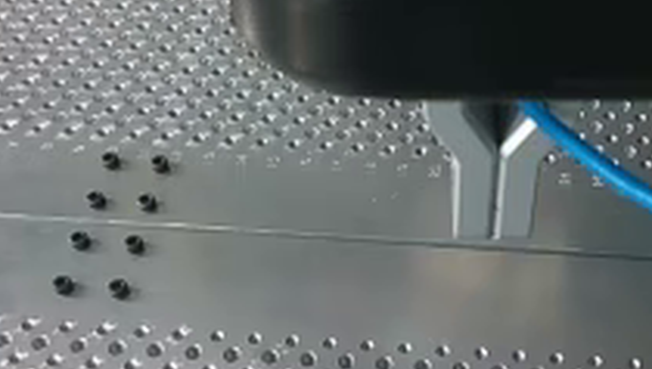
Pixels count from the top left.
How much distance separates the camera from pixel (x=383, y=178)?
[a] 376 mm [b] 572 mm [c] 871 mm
[b]
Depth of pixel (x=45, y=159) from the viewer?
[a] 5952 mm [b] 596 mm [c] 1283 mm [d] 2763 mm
[b]
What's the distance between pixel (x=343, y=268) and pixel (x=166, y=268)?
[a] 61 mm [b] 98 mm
[b]
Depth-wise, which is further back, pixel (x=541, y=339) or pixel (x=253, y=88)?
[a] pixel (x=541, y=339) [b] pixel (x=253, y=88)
[b]
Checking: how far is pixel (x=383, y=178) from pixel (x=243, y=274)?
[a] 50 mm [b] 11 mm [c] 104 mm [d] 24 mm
[c]
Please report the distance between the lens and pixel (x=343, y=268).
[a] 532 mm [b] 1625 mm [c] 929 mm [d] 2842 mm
[a]
